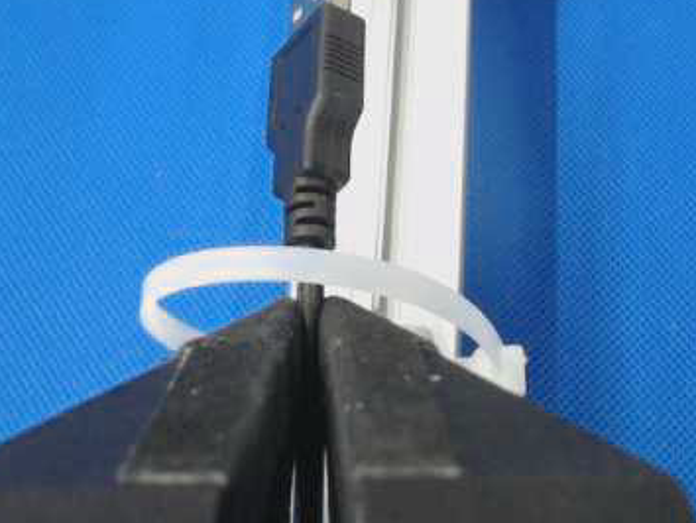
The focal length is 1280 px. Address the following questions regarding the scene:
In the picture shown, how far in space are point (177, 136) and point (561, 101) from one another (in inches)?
3.04

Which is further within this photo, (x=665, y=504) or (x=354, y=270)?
(x=354, y=270)

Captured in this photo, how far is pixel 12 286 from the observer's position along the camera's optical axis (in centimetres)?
23.5

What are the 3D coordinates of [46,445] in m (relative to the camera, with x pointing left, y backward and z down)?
(0.023, -0.097, 0.014)

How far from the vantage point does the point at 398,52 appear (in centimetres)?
23.3

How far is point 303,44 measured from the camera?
15.5 centimetres

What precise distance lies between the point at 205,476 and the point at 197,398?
0.02 meters

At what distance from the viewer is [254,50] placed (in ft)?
0.86

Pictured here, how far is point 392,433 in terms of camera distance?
96 millimetres

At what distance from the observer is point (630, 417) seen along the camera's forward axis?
0.753 ft

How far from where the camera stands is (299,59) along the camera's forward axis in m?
0.15

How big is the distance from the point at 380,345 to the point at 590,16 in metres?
0.17

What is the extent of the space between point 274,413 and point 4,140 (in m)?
0.15

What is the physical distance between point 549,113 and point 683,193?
3.1 cm

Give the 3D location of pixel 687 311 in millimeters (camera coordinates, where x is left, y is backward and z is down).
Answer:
(-63, -239, 9)

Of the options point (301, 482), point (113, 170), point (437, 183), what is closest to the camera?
point (301, 482)

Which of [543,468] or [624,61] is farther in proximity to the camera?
[624,61]

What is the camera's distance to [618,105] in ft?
0.85

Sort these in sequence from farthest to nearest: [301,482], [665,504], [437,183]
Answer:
1. [437,183]
2. [301,482]
3. [665,504]

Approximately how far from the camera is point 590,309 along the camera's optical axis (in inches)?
9.39

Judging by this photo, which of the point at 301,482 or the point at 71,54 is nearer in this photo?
the point at 301,482

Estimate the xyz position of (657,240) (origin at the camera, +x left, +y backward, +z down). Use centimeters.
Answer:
(-5.9, -24.6, -0.4)

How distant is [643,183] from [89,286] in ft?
0.36
